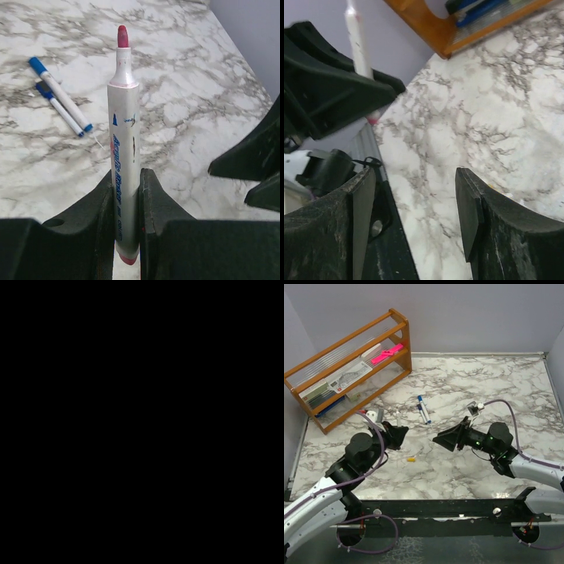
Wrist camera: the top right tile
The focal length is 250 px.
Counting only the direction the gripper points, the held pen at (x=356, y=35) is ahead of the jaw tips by 10.1 cm.
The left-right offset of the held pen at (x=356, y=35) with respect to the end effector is 4.6 cm to the left.
